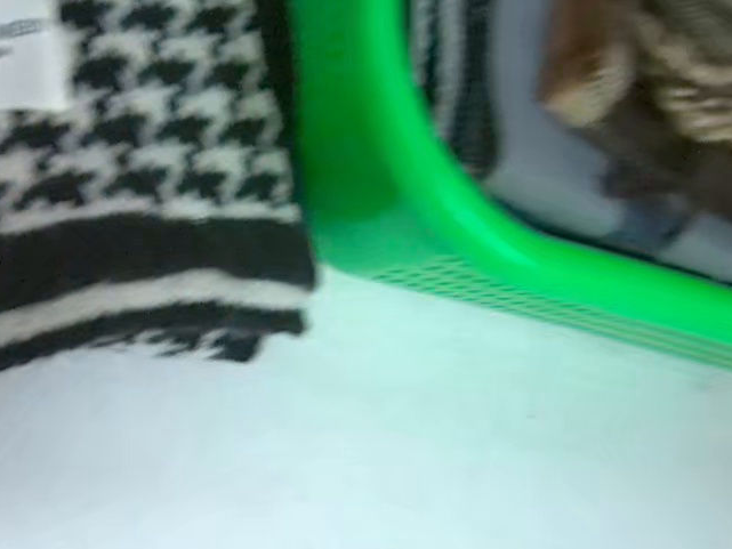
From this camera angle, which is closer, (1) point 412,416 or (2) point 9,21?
(2) point 9,21

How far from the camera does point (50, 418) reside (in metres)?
0.23

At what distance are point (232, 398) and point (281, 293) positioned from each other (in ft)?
0.15

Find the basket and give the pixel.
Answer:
(354,54)

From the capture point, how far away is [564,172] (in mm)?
270

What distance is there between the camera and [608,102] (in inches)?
10.71

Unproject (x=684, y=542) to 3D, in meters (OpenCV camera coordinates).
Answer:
(0.136, 0.118, 0.411)

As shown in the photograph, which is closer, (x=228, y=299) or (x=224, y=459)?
(x=228, y=299)

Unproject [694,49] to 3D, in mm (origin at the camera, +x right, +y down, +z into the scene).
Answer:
(81, -54, 257)

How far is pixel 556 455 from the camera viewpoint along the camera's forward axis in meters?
0.37

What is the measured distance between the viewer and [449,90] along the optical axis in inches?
10.85

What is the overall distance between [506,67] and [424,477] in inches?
5.63

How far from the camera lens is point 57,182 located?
0.643 ft

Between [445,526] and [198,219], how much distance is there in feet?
0.54

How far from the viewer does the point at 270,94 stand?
0.27 metres

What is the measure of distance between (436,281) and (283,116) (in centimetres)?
8.2

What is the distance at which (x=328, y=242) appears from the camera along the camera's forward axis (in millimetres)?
292

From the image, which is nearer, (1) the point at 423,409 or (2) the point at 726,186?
(2) the point at 726,186
